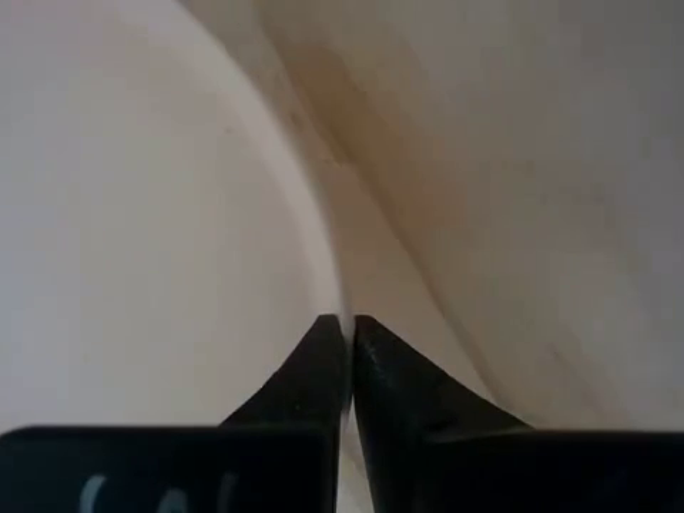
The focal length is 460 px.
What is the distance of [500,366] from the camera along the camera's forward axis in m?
0.193

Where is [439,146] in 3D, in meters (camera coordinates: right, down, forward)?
(0.037, -0.042, 0.178)

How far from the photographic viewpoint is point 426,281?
0.193 meters

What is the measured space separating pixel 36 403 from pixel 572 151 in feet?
0.702

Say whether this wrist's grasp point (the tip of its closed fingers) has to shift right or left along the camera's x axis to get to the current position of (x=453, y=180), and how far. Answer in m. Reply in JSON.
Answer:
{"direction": "right", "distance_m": 0.040}

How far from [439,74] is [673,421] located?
0.513ft

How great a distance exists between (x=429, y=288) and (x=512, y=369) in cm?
4.7

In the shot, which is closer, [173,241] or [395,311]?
[173,241]

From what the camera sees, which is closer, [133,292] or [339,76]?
[133,292]

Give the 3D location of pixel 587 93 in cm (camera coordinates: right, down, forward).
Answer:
(8.3, -5.5, 16.2)

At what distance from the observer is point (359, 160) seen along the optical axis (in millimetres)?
188

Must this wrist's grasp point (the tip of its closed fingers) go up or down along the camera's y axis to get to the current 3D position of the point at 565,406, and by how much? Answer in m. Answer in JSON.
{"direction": "down", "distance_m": 0.040}

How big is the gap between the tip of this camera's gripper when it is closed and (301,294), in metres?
0.033

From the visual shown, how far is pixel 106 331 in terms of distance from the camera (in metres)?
0.154

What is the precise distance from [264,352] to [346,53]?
0.117m

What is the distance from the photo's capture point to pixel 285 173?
0.134 m

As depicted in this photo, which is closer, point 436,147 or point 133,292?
point 133,292

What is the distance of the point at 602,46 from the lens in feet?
0.515

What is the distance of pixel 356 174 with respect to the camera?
19.0cm

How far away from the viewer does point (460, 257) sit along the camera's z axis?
186 millimetres

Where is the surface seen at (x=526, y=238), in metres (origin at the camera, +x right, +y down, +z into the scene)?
(0.069, -0.007, 0.178)

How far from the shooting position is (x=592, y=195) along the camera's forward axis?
0.554 feet

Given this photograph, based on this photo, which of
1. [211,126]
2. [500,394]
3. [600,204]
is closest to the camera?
[211,126]

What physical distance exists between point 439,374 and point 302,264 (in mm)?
68

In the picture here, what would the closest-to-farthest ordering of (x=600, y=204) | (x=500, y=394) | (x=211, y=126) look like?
(x=211, y=126)
(x=600, y=204)
(x=500, y=394)

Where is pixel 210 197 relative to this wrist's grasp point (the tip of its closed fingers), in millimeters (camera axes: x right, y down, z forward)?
(-43, -38, 29)

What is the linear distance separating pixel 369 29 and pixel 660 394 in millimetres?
174
